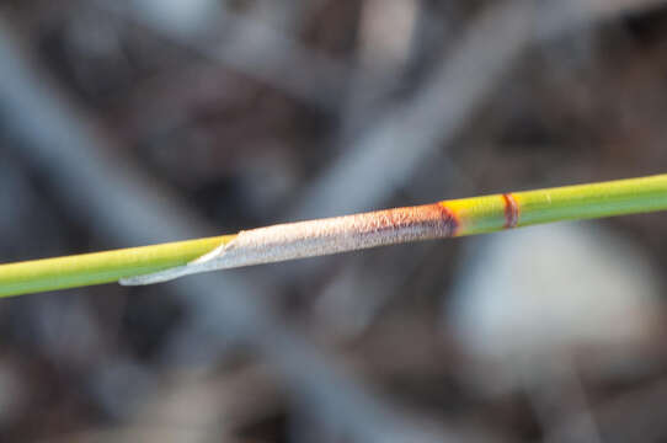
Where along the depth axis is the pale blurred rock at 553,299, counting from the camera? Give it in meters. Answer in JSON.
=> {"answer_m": 0.096}
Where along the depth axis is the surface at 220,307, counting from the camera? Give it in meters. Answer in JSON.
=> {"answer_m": 0.083}
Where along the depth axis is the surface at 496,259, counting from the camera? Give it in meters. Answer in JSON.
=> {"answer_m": 0.096}
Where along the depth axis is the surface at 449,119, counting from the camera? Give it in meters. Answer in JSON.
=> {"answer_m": 0.094}
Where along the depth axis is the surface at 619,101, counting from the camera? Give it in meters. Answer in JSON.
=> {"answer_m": 0.098}
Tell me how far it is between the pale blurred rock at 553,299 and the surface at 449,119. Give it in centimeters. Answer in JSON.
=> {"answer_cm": 2.5}
